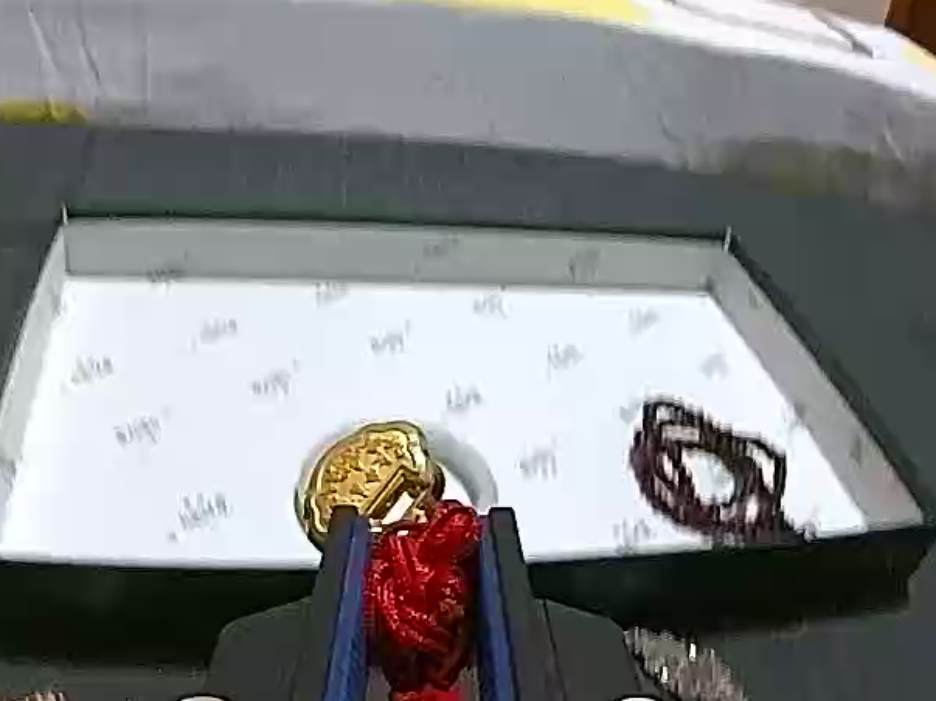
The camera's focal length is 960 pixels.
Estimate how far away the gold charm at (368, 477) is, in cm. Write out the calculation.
True span ≈ 2.1 cm
Endpoints: (298, 508), (429, 451)
Span in the image = √((429 - 298)² + (508 - 451)²) = 143 px
Depth = focal length × true span / span in the image = 960 × 2.1 / 143 = 14.1 cm
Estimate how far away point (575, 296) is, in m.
0.460
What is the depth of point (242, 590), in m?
0.253
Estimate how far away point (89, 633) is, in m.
0.258
